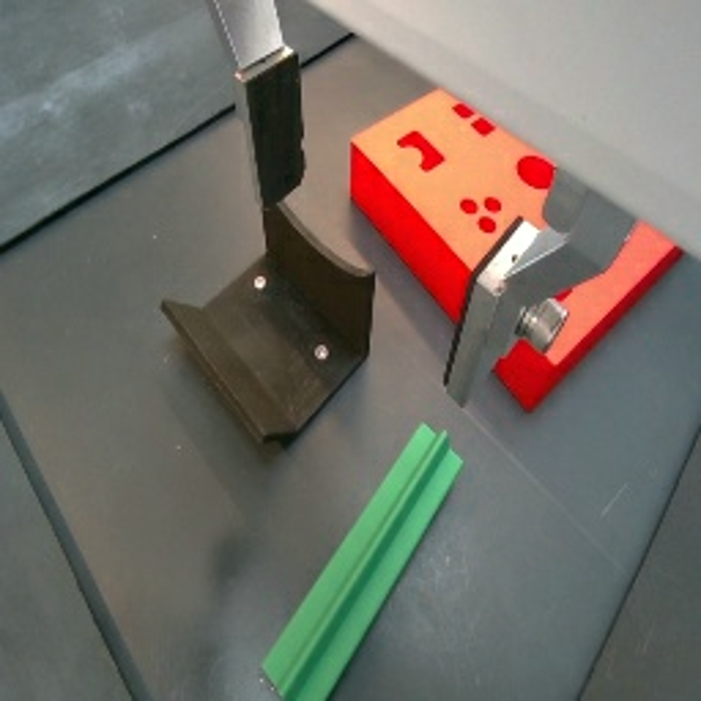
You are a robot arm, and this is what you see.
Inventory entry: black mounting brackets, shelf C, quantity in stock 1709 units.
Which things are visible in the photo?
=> The photo shows a red block with cut-out shapes, a black bracket with two screws, a long green ridged piece, and the metal fingers of a gripper on a grey surface.
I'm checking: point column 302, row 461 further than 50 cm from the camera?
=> No
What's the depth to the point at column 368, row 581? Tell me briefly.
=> Maybe 24.8 cm.
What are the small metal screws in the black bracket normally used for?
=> Fastening parts together.
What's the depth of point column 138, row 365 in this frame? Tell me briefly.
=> 33.6 cm, roughly.
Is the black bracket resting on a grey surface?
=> Yes, the black bracket is resting on a grey surface.
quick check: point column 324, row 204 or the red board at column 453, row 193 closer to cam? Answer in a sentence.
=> The closer one is the red board at column 453, row 193.
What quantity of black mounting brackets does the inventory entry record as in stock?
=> The inventory entry records 1709 units in stock.
